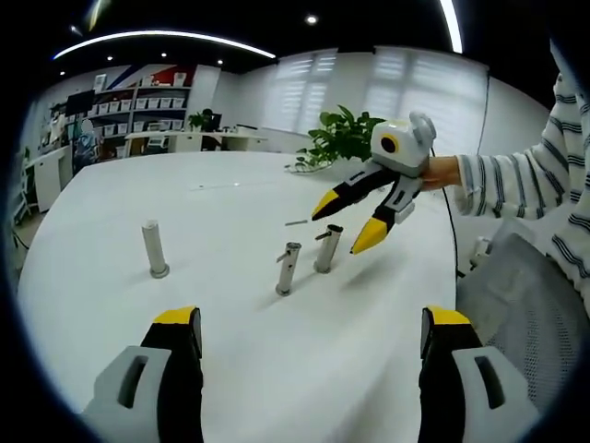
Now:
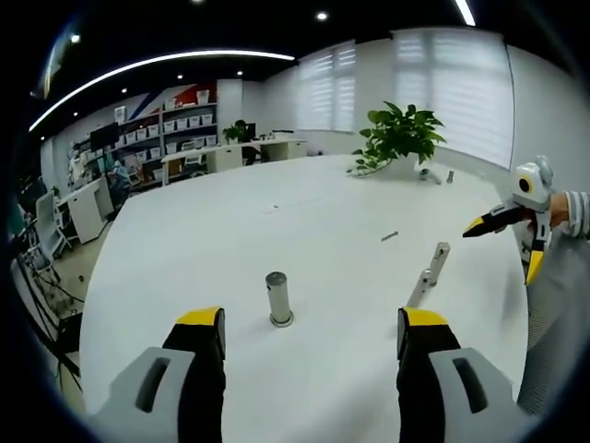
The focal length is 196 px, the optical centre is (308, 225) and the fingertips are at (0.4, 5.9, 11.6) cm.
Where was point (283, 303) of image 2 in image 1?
[157, 253]
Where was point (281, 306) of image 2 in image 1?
[157, 257]
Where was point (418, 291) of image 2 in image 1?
[286, 266]
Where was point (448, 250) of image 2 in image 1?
[339, 233]
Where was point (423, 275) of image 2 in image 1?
[287, 247]
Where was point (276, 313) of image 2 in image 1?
[153, 264]
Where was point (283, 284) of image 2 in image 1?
[155, 230]
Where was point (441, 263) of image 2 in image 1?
[332, 248]
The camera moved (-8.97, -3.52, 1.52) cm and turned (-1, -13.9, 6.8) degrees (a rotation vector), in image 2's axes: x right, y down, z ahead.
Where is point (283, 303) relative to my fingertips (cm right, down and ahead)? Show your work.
Match in image 1: (157, 253)
Lens distortion: too large to triangulate
Depth by eye ~ 18.0 cm
Right of the camera ~ -2.4 cm
Down from the camera ~ 7.6 cm
From the fingertips = (right, down, depth) - fingertips = (-2.4, 7.6, 18.0) - (0.4, 5.9, 11.6) = (-2.8, 1.7, 6.4) cm
If I closed now, would that point be between the fingertips? no
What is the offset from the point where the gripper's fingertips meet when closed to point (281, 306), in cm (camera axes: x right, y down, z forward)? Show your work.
Match in image 1: (157, 257)
Lens distortion: too large to triangulate
Depth by eye ~ 18.1 cm
Right of the camera ~ -2.6 cm
Down from the camera ~ 8.0 cm
From the fingertips = (right, down, depth) - fingertips = (-2.6, 8.0, 18.1) - (0.4, 5.9, 11.6) = (-3.0, 2.1, 6.5) cm
If I closed now, would that point be between the fingertips? no
